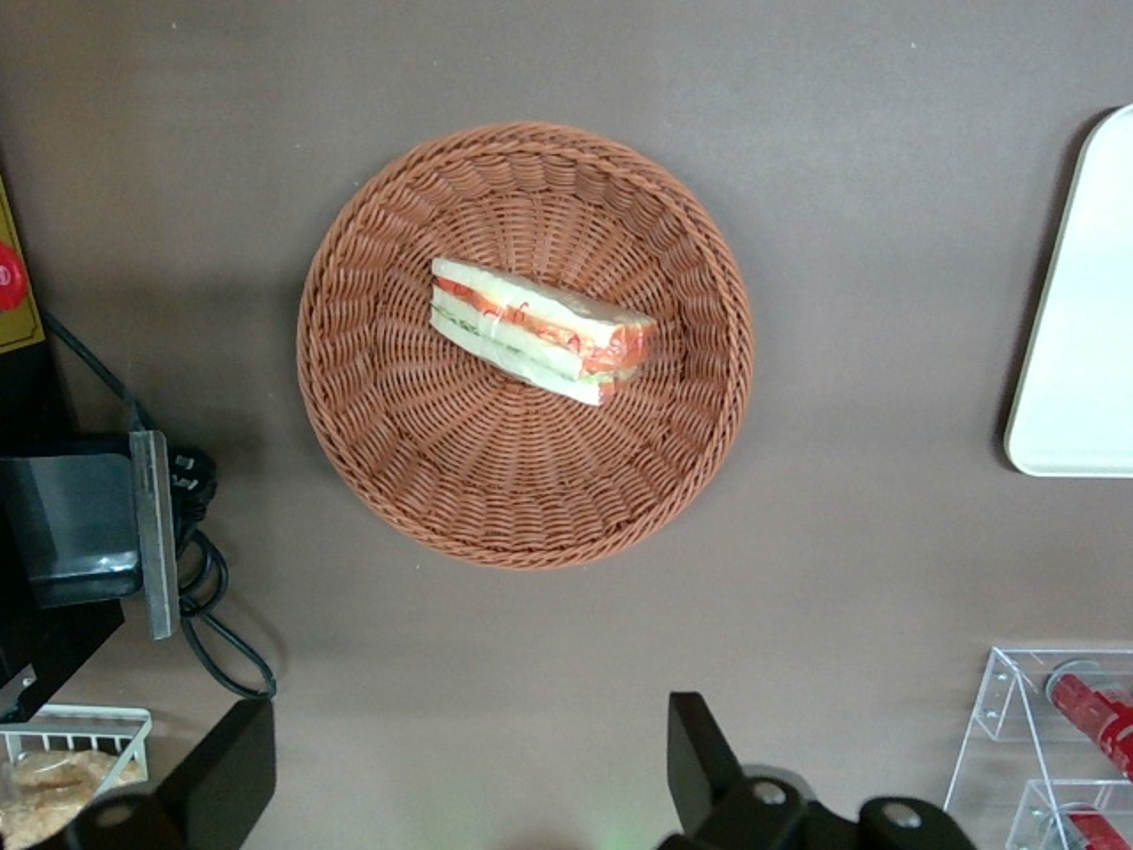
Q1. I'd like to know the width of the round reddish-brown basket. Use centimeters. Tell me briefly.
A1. The round reddish-brown basket: about 29.2 centimetres.

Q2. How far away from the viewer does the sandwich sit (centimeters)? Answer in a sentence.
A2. The sandwich sits about 38.7 centimetres away.

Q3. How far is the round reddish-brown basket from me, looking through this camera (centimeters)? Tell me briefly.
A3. Roughly 52.6 centimetres.

